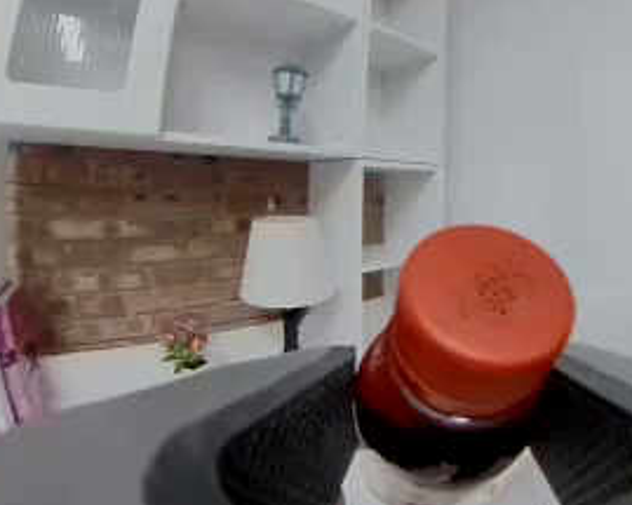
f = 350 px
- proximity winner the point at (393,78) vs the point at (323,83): The point at (323,83)
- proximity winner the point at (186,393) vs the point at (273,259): The point at (186,393)
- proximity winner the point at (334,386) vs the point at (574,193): The point at (334,386)
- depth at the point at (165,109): 78 cm
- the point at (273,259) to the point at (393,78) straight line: 68 cm
